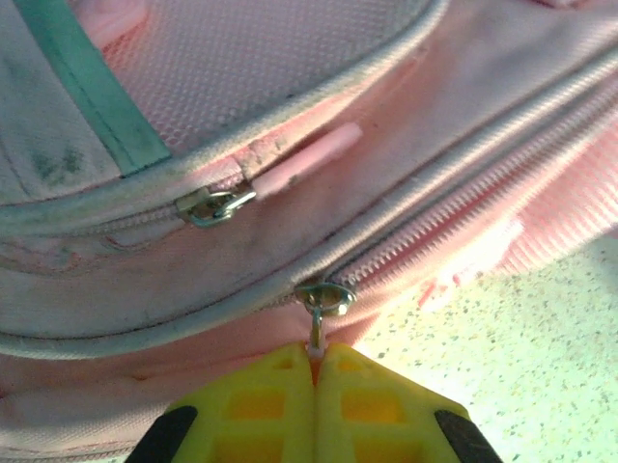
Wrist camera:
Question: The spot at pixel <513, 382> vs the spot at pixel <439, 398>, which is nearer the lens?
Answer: The spot at pixel <439, 398>.

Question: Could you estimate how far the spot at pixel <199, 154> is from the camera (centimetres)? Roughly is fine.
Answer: 9 cm.

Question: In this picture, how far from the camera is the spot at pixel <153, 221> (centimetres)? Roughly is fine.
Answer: 9 cm.

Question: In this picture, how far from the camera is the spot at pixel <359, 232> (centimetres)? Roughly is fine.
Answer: 9 cm.

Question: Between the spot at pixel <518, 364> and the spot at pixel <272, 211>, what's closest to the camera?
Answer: The spot at pixel <272, 211>.

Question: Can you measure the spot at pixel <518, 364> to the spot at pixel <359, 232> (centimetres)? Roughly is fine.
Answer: 21 cm.

